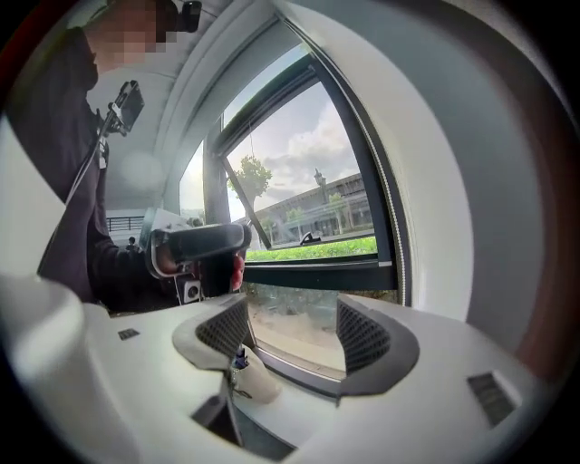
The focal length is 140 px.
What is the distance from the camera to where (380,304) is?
7.4 centimetres

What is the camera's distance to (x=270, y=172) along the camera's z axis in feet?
2.496

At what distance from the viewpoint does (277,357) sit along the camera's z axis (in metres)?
0.789

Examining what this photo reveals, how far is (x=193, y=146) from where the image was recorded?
92.3 centimetres

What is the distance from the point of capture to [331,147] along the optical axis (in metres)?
0.551

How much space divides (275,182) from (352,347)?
2.603ft

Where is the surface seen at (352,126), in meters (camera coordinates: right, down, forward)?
(0.166, -0.278, 0.296)

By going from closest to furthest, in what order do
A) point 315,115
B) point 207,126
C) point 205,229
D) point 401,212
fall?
1. point 205,229
2. point 401,212
3. point 315,115
4. point 207,126

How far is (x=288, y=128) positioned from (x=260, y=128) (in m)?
0.190

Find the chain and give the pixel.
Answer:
[394, 217]

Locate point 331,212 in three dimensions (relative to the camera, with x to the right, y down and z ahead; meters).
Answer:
(0.216, -0.095, 0.699)

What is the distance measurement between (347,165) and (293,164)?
0.276 metres

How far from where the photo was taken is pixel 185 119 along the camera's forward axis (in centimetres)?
95.9

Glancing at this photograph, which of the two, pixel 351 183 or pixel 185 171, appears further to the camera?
pixel 185 171

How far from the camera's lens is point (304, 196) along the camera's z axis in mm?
737

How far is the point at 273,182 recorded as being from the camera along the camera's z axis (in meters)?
0.778

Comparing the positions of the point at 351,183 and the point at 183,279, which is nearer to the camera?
the point at 183,279

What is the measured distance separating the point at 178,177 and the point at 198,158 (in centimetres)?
74.1
